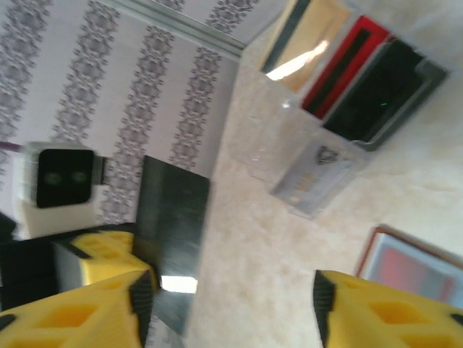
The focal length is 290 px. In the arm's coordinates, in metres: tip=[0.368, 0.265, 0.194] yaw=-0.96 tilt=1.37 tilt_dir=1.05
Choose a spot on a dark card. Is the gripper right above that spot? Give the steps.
Dark card: pixel (170, 218)
Spot straight below the gripper: right of the image
Error right in the image ≈ -0.045 m
Error up in the image ≈ 0.042 m
Image right, in the arm's axes = (cos(yaw), sin(yaw)) = (cos(-0.96), sin(-0.96)) = (0.574, -0.819)
Image up, in the arm's axes = (-sin(yaw), cos(yaw)) = (0.819, 0.574)
Move = error right × image right + error up × image up = -0.045 × (0.574, -0.819) + 0.042 × (0.819, 0.574) = (0.009, 0.061) m
New position = tip + move = (0.368, 0.265) + (0.009, 0.061) = (0.377, 0.326) m
Distance to move = √(0.009² + 0.061²) = 0.062 m
Lined up (within 0.02 m)? 0.062 ≥ 0.02, so no
